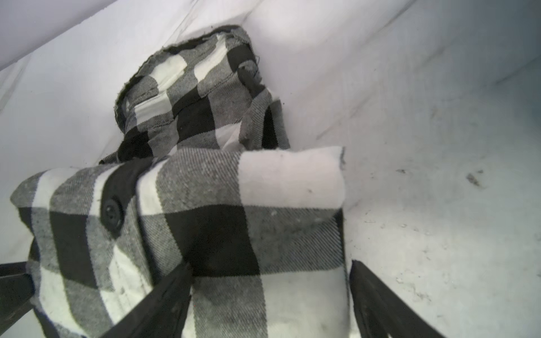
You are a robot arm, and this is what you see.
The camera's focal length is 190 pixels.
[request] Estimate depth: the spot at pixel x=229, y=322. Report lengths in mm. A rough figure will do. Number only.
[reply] 86
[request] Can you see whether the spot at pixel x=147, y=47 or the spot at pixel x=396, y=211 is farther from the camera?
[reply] spot at pixel x=147, y=47
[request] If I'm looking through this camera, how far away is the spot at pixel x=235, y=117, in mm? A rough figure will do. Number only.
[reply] 156
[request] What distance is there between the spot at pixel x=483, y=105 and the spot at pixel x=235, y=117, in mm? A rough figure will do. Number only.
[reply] 160
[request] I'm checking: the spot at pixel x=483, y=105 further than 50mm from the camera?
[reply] Yes.
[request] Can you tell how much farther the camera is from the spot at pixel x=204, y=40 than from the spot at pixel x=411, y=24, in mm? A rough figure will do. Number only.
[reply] 41
